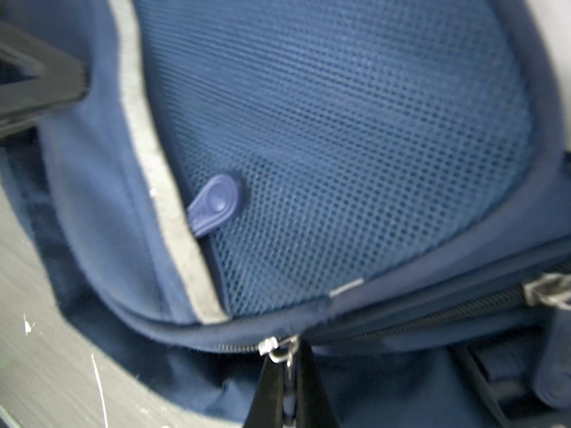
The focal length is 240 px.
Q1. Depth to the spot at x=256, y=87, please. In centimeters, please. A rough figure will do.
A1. About 7 centimeters.

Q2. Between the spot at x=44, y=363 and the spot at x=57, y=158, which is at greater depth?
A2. The spot at x=44, y=363.

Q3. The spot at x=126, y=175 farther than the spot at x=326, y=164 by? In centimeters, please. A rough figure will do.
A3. About 2 centimeters.

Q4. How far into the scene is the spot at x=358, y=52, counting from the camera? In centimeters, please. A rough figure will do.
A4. About 6 centimeters.

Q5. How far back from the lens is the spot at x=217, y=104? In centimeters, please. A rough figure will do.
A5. About 8 centimeters.

